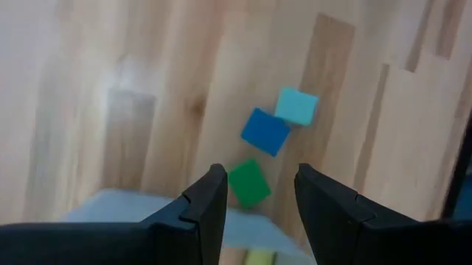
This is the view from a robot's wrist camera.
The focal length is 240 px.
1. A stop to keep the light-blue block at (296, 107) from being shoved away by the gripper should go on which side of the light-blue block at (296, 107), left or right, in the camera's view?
right
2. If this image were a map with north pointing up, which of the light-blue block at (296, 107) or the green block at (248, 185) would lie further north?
the light-blue block
